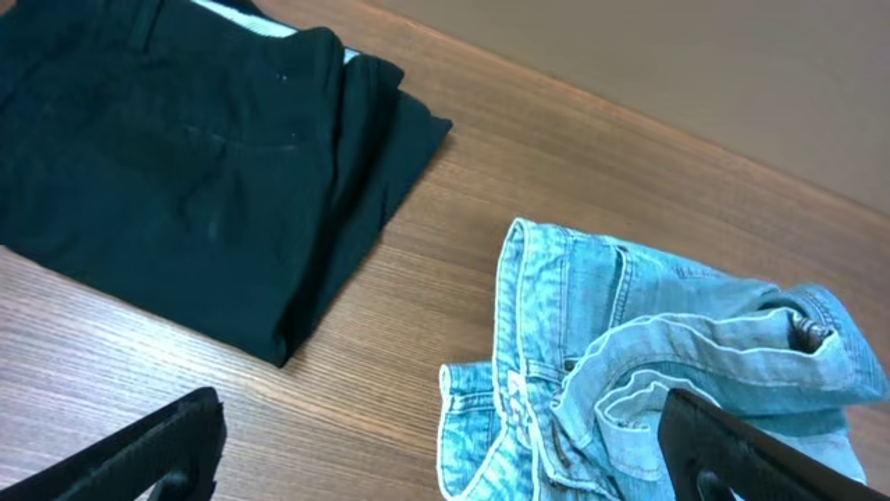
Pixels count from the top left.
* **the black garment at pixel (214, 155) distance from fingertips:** 0.296 meters
